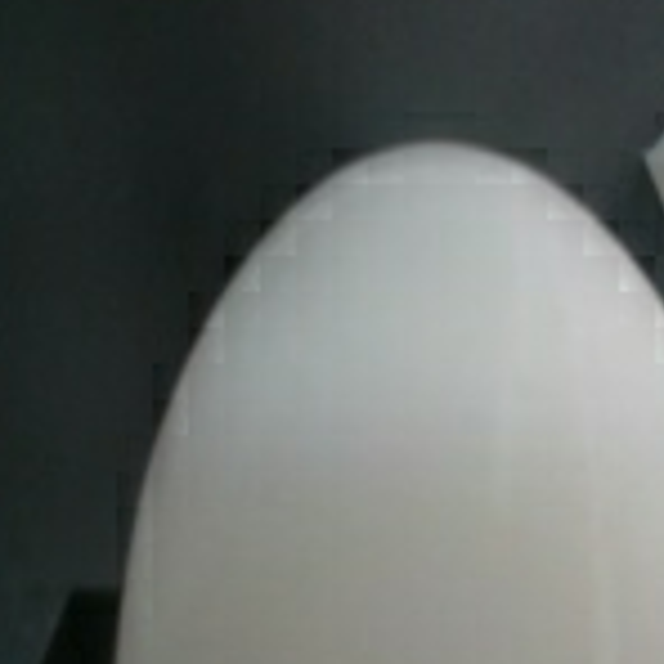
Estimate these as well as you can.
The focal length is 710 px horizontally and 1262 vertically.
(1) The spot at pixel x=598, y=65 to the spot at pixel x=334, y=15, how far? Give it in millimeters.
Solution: 38 millimetres.
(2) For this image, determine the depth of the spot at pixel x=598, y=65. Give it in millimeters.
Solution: 97 millimetres.
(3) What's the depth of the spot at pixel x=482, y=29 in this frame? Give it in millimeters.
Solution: 97 millimetres.
